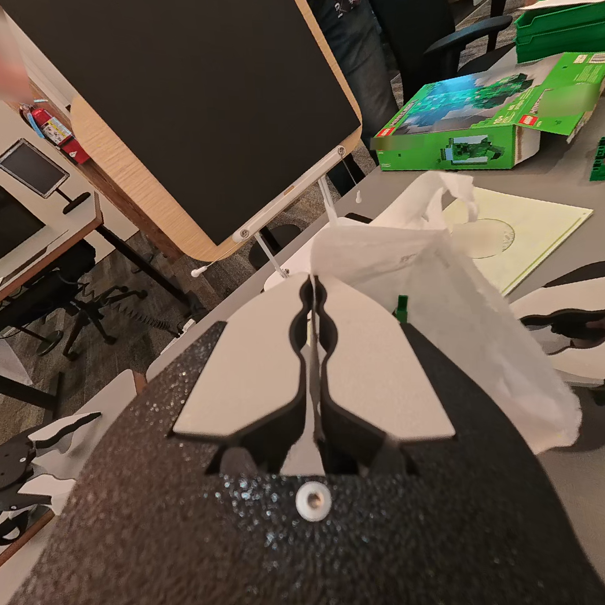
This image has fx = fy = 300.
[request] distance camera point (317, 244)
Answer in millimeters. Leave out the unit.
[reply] 119
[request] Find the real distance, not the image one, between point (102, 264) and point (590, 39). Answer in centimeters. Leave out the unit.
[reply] 390.7
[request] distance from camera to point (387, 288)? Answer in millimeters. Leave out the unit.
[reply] 139
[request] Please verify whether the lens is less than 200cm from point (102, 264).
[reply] no
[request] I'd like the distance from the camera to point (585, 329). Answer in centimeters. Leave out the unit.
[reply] 23.7
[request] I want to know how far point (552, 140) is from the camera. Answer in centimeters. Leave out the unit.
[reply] 48.1
